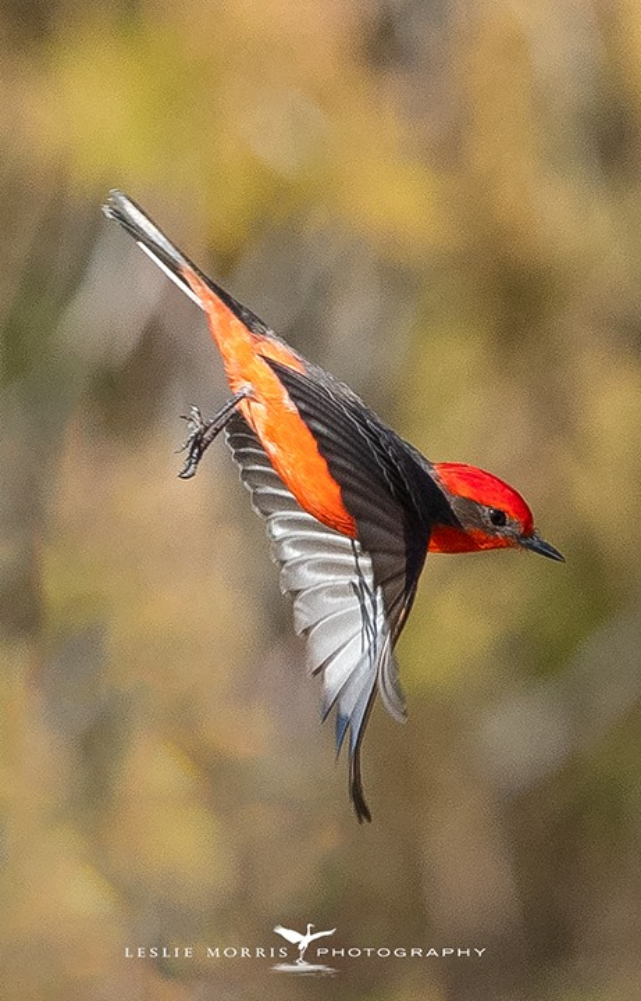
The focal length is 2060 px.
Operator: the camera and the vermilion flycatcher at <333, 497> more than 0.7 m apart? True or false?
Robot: false
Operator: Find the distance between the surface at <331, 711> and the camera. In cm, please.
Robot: roughly 51.5 cm
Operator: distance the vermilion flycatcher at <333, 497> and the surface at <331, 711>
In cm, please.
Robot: roughly 6.8 cm
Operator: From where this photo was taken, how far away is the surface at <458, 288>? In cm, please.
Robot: roughly 52.4 cm
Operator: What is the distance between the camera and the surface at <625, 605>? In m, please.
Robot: roughly 0.531 m
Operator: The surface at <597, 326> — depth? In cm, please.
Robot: roughly 52.6 cm
